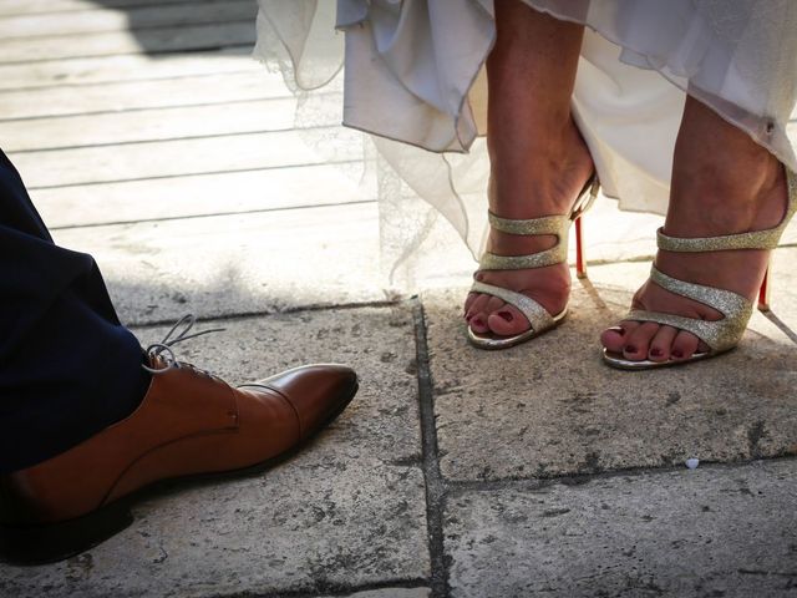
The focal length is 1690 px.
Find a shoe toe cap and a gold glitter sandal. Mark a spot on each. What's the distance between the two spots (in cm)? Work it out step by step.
Shoe toe cap: pixel (315, 393), depth: about 129.1 cm
Gold glitter sandal: pixel (533, 262), depth: about 144.0 cm
Offset in the image plane: about 20.6 cm
Depth offset = 144.0 - 129.1 = 14.9 cm
Distance = sqrt(offset in the image plane^2 + depth offset^2) = sqrt(20.6^2 + 14.9^2) = 25.4 cm
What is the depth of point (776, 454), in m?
1.228
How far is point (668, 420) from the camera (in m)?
1.275
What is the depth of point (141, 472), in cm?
120.7
